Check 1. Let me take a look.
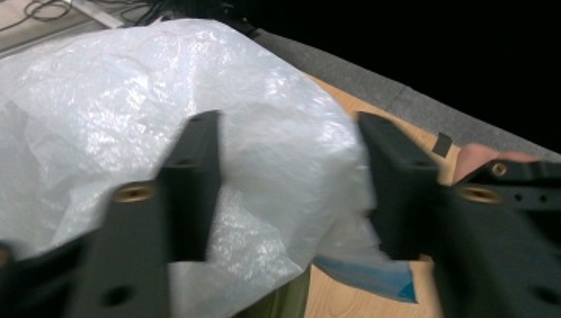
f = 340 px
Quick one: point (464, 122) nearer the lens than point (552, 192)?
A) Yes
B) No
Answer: B
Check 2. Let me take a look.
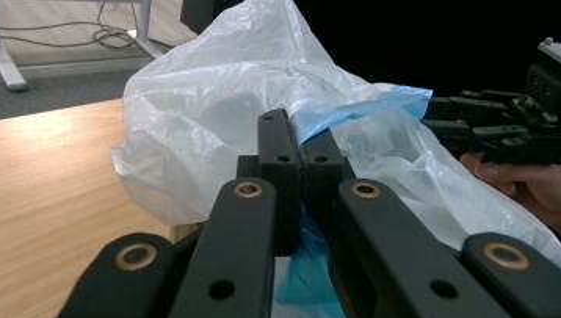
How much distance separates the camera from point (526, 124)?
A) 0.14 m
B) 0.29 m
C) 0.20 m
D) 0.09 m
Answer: B
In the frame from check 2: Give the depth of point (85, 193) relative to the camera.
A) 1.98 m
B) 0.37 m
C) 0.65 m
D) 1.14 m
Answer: B
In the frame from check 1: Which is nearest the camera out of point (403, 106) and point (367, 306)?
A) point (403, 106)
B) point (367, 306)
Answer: B
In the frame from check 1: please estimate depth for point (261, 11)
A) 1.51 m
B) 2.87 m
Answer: A
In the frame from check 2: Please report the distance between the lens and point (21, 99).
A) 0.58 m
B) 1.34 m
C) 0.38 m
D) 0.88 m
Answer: B
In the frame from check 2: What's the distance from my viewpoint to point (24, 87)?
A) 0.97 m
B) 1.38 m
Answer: B
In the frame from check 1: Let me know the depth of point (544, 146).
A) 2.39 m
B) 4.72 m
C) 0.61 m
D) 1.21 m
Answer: D
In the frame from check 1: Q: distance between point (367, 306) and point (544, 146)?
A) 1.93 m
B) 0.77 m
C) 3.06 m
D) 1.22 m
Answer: D
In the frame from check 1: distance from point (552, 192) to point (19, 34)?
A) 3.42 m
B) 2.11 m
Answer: B
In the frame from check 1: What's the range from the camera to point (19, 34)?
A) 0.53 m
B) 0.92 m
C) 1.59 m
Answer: C
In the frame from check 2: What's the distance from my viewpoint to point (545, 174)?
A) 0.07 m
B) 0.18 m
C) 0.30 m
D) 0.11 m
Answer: C
